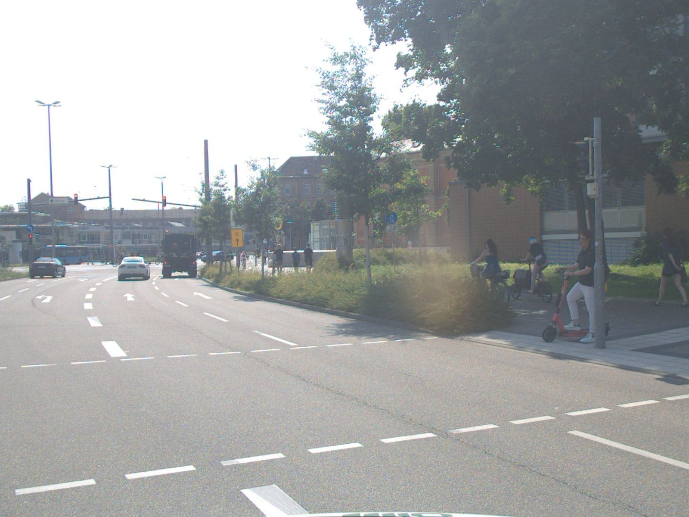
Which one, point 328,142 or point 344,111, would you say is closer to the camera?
point 328,142

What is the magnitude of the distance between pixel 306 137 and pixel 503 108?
5.45m

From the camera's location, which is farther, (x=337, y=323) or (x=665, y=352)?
(x=337, y=323)

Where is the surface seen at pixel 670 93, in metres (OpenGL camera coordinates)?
(7.77, 3.74, -16.38)

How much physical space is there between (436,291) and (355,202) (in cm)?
388

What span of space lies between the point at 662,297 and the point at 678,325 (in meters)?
3.23

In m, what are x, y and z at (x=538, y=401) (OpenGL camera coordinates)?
(2.07, -1.45, -7.37)

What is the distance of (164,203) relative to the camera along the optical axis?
58.7m

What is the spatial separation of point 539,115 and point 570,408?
11.4 metres

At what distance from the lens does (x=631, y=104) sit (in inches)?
693

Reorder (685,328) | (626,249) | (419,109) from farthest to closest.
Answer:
(626,249) > (419,109) > (685,328)

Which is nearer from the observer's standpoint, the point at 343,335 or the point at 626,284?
the point at 343,335

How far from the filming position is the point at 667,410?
6.92 m

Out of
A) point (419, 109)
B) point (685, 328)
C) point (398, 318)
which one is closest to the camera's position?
point (685, 328)

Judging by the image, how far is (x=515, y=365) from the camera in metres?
9.68

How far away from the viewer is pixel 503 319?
1432 centimetres

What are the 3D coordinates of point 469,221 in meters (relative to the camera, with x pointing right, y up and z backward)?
(7.29, 2.04, -40.45)

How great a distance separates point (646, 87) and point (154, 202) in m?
48.5

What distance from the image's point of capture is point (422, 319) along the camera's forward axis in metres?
14.7

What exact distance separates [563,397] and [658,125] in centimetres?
1164

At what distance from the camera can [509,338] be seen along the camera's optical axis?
12.5 metres

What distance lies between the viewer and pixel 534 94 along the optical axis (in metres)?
17.3

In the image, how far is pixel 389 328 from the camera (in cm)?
1496
